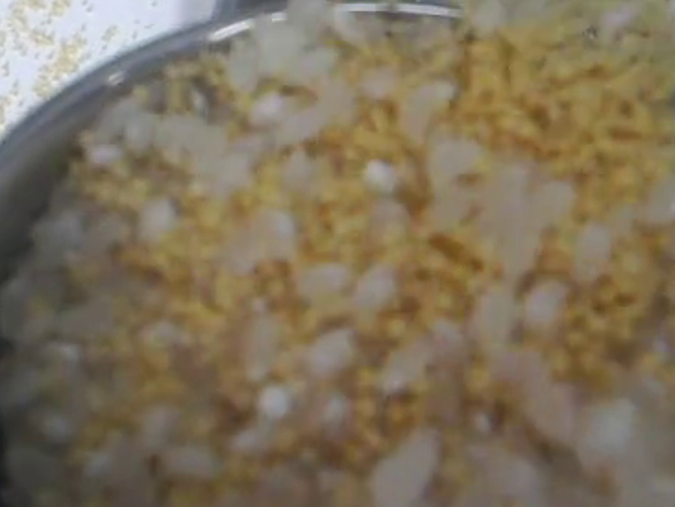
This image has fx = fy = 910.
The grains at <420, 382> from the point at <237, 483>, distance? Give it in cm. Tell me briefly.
Going straight from the grains at <420, 382> to the point at <237, 483> covers 1.6 cm.
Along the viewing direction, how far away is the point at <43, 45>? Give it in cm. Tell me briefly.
The camera is separated from the point at <43, 45> by 26.0 cm.
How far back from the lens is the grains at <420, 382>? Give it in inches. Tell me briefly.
The grains at <420, 382> appears at a camera distance of 2.8 in.
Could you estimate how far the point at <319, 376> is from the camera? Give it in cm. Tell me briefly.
The depth of the point at <319, 376> is 7.3 cm.
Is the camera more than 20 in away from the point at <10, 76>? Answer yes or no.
no
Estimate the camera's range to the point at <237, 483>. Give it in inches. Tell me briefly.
The estimated depth of the point at <237, 483> from the camera is 2.8 in.
